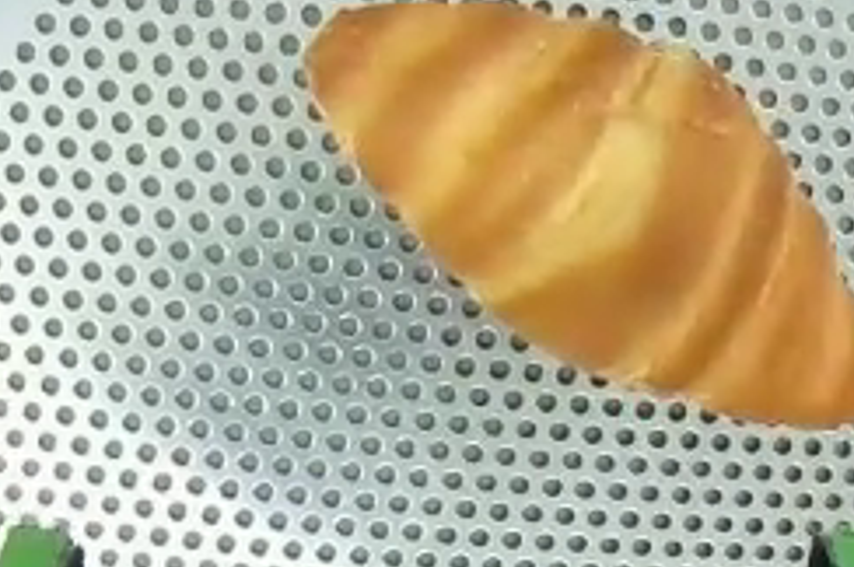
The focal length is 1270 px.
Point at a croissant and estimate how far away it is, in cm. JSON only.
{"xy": [589, 173], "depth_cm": 24.2}
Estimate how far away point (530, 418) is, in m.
0.297
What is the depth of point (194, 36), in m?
0.283
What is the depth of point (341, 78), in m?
0.258
